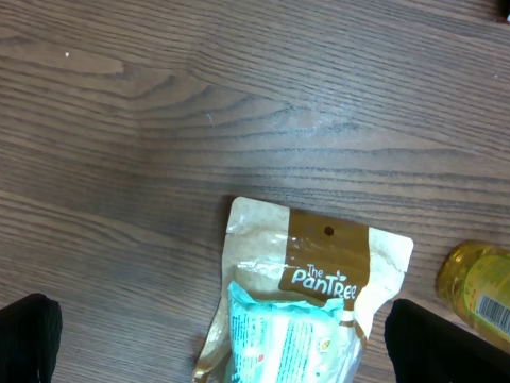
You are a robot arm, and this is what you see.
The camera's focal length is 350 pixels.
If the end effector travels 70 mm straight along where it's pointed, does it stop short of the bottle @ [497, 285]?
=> yes
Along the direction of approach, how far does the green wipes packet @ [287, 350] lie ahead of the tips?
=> about 9.0 cm
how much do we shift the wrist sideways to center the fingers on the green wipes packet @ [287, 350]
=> 4.7 cm to the right
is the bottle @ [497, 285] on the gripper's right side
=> yes
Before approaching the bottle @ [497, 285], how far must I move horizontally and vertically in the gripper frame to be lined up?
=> 18.7 cm to the right, then 8.4 cm down
